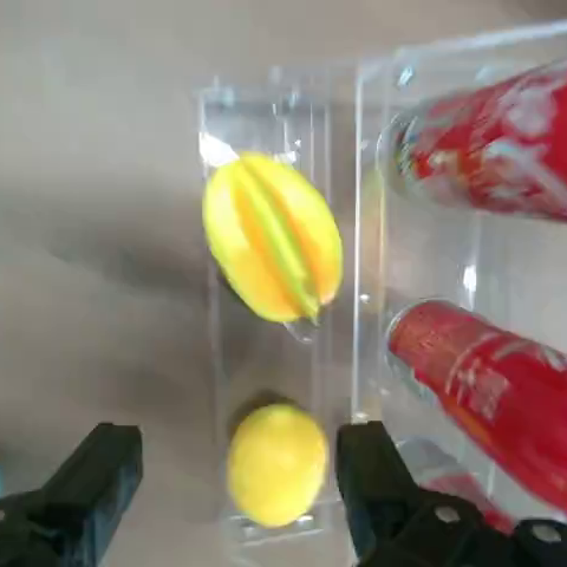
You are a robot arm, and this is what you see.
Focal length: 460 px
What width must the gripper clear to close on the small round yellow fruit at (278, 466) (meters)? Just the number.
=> 0.068
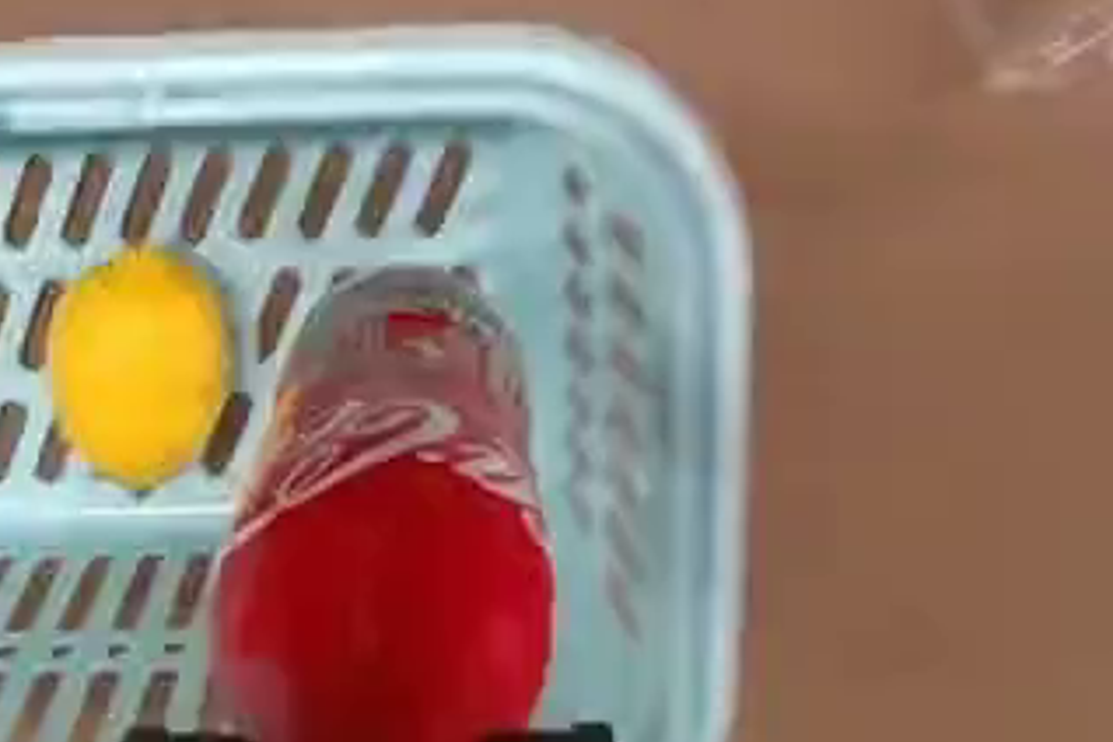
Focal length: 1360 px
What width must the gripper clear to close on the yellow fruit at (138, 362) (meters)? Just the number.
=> 0.062
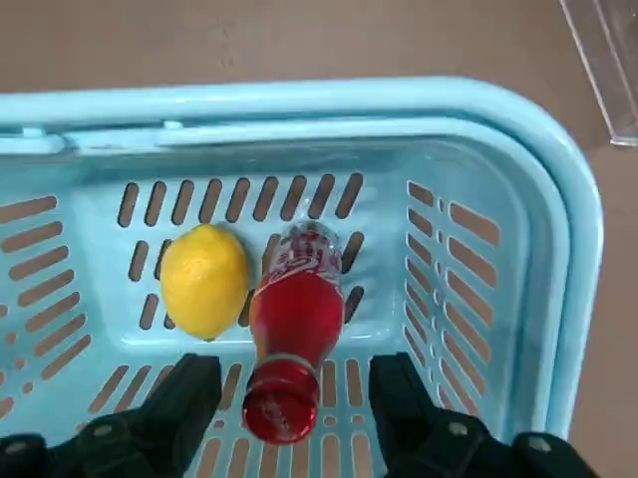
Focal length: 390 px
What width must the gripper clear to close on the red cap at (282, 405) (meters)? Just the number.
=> 0.026
